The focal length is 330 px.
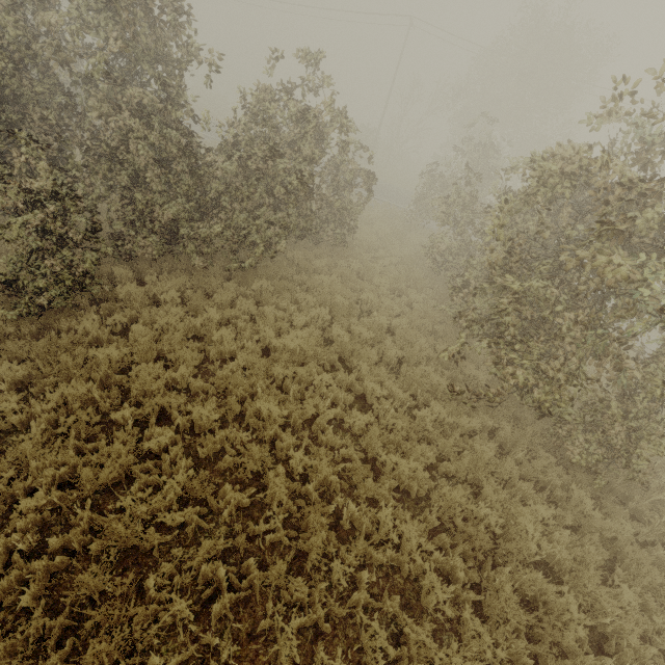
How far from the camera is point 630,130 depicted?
7000mm

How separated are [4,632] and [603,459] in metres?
8.89

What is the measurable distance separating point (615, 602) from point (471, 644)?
259cm

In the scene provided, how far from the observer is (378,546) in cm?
506

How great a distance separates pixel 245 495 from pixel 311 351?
3.39 meters

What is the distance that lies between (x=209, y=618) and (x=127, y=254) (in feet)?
27.5

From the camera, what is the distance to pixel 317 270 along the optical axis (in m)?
12.0

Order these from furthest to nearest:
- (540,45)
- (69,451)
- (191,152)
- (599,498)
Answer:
(540,45), (191,152), (599,498), (69,451)

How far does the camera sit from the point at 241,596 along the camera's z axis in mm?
4020

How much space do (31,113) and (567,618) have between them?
43.8 feet

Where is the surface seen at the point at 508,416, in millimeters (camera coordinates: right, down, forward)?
(4324, 2054, 8164)

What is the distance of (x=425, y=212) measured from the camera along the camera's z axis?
1884 cm

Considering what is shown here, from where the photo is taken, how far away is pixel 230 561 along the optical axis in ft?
14.5

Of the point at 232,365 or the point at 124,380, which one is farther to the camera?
the point at 232,365

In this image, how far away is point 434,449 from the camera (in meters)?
6.62

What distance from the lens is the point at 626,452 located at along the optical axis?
6055 millimetres

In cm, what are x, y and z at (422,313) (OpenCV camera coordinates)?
(301, -64, 1112)

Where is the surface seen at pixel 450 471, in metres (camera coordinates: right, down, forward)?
(2.25, 2.65, 6.35)

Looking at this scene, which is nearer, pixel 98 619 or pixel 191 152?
pixel 98 619

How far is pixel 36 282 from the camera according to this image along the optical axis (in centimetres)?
607

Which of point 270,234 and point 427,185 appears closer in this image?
point 270,234

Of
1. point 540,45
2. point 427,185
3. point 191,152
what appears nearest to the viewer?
point 191,152

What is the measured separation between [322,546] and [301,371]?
3.26 meters
